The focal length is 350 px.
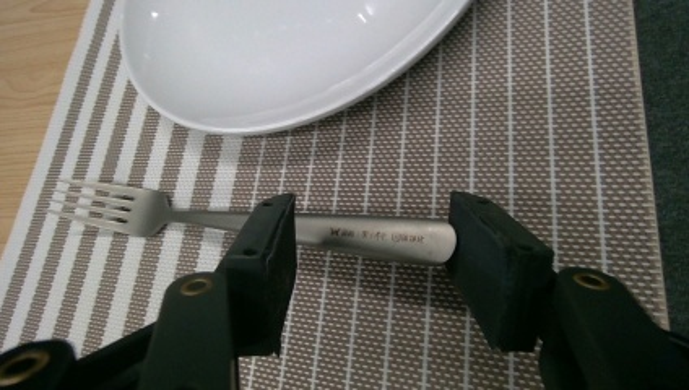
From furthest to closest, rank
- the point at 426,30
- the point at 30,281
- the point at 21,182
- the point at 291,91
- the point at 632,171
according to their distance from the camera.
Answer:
1. the point at 21,182
2. the point at 30,281
3. the point at 291,91
4. the point at 426,30
5. the point at 632,171

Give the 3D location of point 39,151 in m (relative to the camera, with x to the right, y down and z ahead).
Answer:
(-0.189, -0.027, 0.218)

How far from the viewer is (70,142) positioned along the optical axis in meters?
0.211

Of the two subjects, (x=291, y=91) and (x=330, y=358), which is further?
(x=291, y=91)

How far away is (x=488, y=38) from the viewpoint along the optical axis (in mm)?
141

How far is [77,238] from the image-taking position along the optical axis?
18.7cm

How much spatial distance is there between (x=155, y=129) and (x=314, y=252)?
4.65 inches

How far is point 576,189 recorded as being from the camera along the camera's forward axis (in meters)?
0.117

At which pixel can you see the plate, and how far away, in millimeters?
(277,56), 171 millimeters

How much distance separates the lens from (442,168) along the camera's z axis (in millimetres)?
133

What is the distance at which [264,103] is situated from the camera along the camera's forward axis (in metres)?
0.160

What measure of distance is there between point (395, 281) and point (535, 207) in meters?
0.054

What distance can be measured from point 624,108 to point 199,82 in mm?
179

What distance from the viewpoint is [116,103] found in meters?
0.206

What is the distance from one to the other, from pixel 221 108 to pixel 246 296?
117 mm

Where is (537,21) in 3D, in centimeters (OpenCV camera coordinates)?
(7.5, -6.7, 13.6)

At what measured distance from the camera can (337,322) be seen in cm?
13.0

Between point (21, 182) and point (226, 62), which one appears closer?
point (226, 62)

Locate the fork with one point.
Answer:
(242,218)
